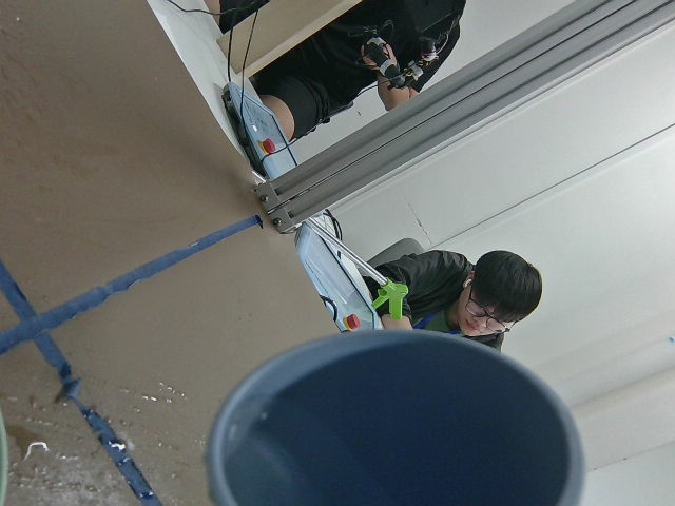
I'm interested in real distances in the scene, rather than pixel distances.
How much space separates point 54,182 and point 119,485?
184 mm

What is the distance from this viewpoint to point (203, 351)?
0.36 metres

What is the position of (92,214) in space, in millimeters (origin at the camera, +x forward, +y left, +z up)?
(322, 163, 24)

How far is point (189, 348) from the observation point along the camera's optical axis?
0.34m

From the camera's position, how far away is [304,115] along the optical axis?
4.803ft

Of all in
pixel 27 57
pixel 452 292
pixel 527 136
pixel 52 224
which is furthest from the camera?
pixel 527 136

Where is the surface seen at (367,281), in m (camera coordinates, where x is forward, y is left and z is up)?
(1.298, -0.077, -0.082)

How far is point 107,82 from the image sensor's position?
419 mm

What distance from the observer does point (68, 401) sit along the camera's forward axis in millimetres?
240

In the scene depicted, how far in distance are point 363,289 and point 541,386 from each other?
104.6 cm

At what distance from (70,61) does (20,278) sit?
21.8 centimetres

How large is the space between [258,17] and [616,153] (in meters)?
1.91

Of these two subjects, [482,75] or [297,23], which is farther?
[297,23]

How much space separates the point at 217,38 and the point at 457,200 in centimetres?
158.9

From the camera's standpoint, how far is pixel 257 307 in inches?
18.48

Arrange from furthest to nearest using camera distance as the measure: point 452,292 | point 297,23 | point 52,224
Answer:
point 452,292, point 297,23, point 52,224

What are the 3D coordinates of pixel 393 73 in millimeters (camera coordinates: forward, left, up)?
(1350, -152, 493)

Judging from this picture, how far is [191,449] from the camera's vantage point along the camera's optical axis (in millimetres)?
299

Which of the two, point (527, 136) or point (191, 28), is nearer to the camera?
point (191, 28)

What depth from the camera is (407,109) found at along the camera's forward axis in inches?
21.38

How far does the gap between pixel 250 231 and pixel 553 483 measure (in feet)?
1.39

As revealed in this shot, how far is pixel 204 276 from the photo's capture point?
409mm
